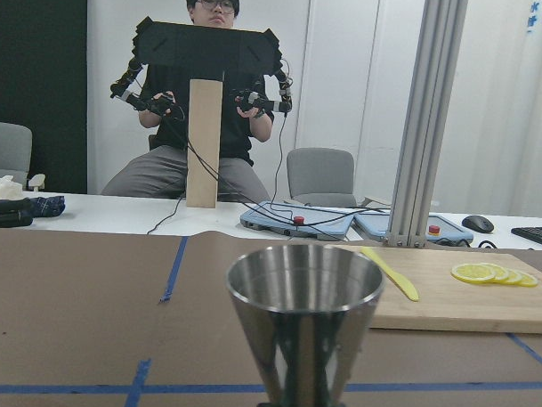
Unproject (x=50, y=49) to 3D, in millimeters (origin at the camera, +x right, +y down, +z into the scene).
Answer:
(-1170, -817, 2196)

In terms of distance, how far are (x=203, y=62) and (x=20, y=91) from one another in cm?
151.6

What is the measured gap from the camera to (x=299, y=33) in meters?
2.462

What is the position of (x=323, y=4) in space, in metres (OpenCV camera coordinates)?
(0.309, -1.167, 2.435)

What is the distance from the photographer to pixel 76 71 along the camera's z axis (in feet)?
7.358

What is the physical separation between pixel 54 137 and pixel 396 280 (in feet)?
7.420

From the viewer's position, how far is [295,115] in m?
2.586

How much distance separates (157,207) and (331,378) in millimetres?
1218

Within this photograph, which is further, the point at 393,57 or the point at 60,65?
the point at 393,57

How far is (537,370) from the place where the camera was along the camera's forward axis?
0.411 m

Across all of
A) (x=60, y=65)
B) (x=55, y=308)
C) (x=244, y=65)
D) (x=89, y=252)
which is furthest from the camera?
(x=60, y=65)

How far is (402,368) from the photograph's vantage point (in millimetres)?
401

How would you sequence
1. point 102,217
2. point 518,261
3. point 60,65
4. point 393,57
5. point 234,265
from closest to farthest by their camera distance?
1. point 234,265
2. point 518,261
3. point 102,217
4. point 60,65
5. point 393,57

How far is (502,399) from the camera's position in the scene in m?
0.365

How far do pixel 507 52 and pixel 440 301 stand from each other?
105.11 inches

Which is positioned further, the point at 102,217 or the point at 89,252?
the point at 102,217

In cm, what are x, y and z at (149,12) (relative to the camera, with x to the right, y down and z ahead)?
(-67.8, -106.0, 230.6)

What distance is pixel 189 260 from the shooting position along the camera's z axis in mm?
625

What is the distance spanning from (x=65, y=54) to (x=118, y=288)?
2.123 meters

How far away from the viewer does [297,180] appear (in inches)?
87.02

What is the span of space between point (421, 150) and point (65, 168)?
7.118ft

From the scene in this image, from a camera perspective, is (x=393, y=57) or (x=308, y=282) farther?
(x=393, y=57)

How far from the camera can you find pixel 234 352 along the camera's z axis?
1.339 feet
